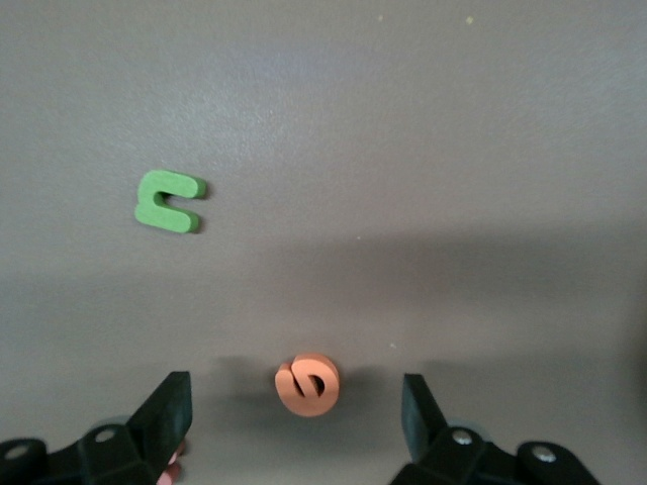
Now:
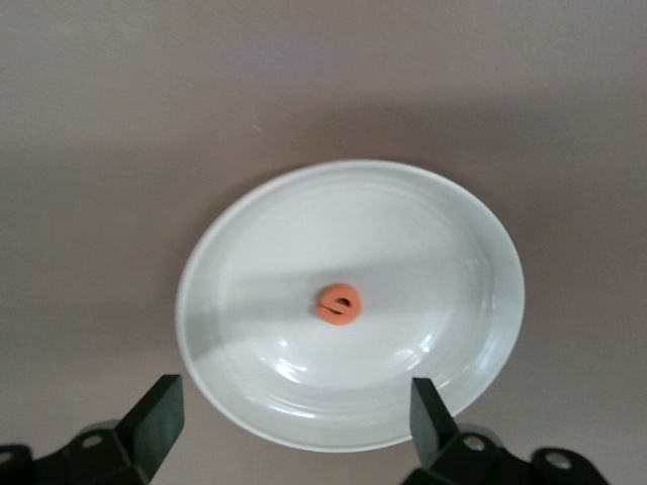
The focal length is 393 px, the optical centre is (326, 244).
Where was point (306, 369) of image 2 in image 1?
out of view
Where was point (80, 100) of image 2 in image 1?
[601, 27]
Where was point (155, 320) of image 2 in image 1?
[616, 358]
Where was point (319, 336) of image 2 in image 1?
out of view
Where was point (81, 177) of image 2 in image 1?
[571, 132]
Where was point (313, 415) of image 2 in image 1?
out of view
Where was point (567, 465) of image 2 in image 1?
on the gripper
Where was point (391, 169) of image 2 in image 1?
out of view
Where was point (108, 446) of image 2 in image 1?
on the gripper
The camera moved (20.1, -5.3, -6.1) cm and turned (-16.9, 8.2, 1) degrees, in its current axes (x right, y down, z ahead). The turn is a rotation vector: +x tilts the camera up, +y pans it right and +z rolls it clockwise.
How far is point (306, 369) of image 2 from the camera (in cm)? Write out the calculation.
In image 1: out of view, so can't triangulate
Estimated depth ≈ 25.9 cm
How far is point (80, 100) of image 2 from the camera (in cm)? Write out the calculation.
In image 1: (601, 27)
Lens distortion: small
Corrected for the turn = (601, 27) rotated by (16.9, -8.2, -1) degrees = (572, -131)
Disparity in x = 572 - 80 = 492 px
Pixels from centre = 572 - 326 = 246 px
Depth = (focal length × move right - pixels from centre × move ahead) / disparity = (393 × 20.1 - 246 × (-6.1)) / 492 = (7899.3 - (-1500.6)) / 492 = 9399.9 / 492 = 19.1 cm
